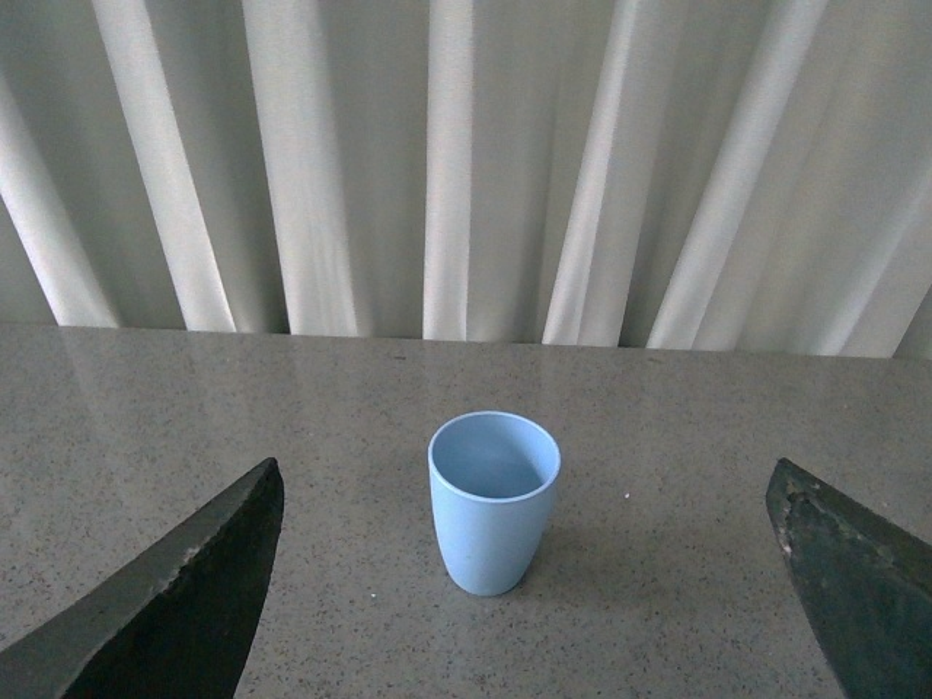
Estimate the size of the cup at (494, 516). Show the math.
Real span ~ 11.8 cm
Endpoints: (494, 412), (494, 594)
Span in the image = 594 - 412 = 182 px
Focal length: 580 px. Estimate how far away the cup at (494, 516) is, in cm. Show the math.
Distance = focal length * real span / span in the image = 580 * 11.8 / 182 = 37.6 cm
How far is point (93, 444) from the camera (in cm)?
49.8
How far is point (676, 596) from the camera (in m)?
0.387
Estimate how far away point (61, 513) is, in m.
0.432
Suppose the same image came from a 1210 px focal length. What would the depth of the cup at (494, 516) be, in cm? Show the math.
Distance = focal length * real span / span in the image = 1210 * 11.8 / 182 = 78.5 cm
